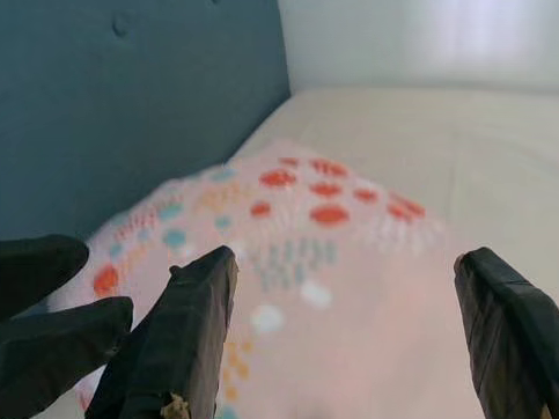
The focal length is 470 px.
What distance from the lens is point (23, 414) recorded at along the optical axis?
0.114 metres

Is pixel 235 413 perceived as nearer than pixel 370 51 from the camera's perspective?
Yes

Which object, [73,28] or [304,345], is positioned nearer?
[304,345]

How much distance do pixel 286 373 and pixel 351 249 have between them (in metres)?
0.110

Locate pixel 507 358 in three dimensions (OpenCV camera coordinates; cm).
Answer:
(3.8, 2.5, 7.7)

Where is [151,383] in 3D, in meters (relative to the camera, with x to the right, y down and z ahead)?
(-0.018, 0.024, 0.065)

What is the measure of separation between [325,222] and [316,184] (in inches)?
2.28

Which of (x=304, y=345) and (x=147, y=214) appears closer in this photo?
(x=304, y=345)

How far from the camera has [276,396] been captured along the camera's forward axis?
0.272m

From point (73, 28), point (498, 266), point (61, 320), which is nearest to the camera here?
point (498, 266)

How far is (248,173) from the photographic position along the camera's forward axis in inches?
18.22

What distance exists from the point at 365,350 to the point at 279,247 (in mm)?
116

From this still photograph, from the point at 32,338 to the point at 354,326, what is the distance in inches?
8.35

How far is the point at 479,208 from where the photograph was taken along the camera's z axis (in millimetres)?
587

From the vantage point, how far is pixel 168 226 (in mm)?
428

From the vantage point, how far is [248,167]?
1.552 ft

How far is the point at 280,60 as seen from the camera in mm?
941

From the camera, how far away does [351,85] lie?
3.162 ft

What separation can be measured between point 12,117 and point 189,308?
474 mm

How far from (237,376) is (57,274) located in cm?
16.2

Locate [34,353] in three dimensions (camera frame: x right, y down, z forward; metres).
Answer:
(-0.058, 0.034, 0.114)

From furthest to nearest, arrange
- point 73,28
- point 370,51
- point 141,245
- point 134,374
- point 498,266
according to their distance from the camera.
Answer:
point 370,51 > point 73,28 > point 141,245 > point 498,266 > point 134,374

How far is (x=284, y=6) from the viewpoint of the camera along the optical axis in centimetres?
93.1
